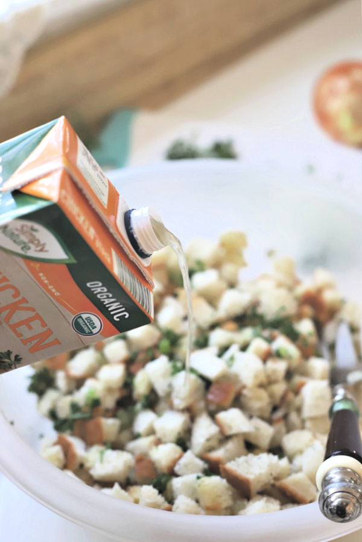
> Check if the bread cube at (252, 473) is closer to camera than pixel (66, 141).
No
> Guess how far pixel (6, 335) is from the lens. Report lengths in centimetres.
Approximately 37.9 centimeters
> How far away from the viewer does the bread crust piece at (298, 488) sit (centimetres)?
Approximately 45.1 centimeters
